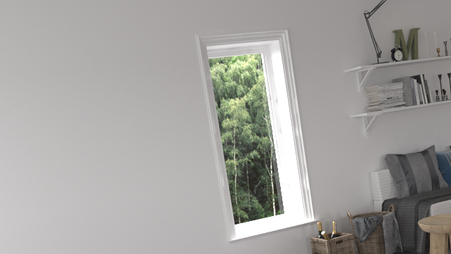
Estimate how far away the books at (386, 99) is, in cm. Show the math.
Edge pixels: (368, 102), (403, 96)
Actual size ≈ 32.8 cm
Size in the image = √((403 − 368)² + (102 − 96)²) = 36 px
Focal length ≈ 620 px
Distance = focal length × actual size ÷ size in the image = 620 × 32.8 ÷ 36 = 564.9 cm
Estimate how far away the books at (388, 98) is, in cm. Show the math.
Edge pixels: (369, 101), (403, 95)
Actual size ≈ 31.9 cm
Size in the image = √((403 − 369)² + (101 − 95)²) = 35 px
Distance = focal length × actual size ÷ size in the image = 620 × 31.9 ÷ 35 = 565.1 cm
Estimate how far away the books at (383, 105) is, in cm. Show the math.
Edge pixels: (366, 107), (404, 101)
Actual size ≈ 36.2 cm
Size in the image = √((404 − 366)² + (107 − 101)²) = 38 px
Distance = focal length × actual size ÷ size in the image = 620 × 36.2 ÷ 38 = 590.6 cm
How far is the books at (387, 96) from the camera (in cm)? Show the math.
Edge pixels: (368, 97), (403, 93)
Actual size ≈ 32.5 cm
Size in the image = √((403 − 368)² + (97 − 93)²) = 35 px
Distance = focal length × actual size ÷ size in the image = 620 × 32.5 ÷ 35 = 575.7 cm
